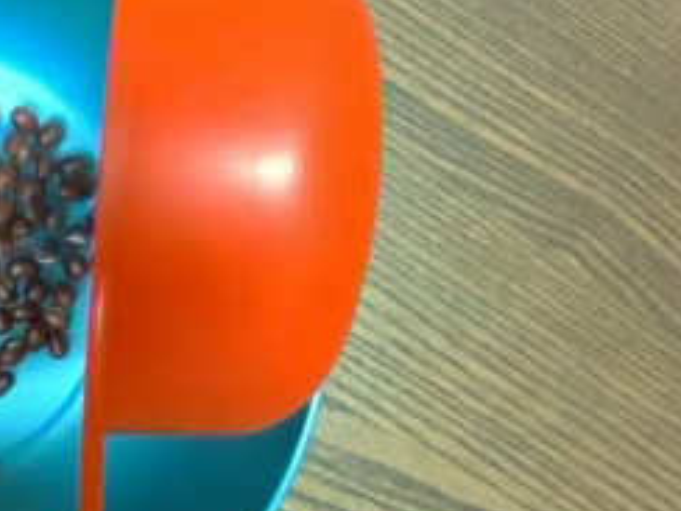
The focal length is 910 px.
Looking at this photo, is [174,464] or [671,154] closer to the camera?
[174,464]

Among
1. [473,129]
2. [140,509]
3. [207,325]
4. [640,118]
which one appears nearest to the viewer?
[207,325]

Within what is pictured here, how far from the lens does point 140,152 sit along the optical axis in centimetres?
8.9

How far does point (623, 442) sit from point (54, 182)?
204mm

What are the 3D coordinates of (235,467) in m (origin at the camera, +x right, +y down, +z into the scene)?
(-0.021, 0.043, 0.183)

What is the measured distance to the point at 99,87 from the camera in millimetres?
213

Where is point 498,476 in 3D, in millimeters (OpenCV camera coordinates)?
(48, 70, 302)

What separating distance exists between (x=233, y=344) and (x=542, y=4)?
248 mm

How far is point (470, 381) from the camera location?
0.301 m

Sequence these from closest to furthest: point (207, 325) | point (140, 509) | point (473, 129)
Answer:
1. point (207, 325)
2. point (140, 509)
3. point (473, 129)

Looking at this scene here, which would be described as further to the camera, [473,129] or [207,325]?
[473,129]

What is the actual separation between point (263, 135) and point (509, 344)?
224mm

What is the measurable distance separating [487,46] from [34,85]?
15.3 cm

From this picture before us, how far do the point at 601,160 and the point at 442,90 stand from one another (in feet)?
0.191

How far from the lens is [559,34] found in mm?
319

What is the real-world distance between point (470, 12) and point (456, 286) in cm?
8.6

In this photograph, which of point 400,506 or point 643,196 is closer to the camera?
point 400,506

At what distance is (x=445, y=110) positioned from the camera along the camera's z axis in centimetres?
30.3

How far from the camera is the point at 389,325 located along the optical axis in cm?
29.2

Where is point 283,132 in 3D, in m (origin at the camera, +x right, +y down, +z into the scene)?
(-0.006, -0.013, 0.095)

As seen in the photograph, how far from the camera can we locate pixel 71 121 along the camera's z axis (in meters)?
0.218

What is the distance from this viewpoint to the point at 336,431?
0.931 ft

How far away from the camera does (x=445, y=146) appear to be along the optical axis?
302 millimetres
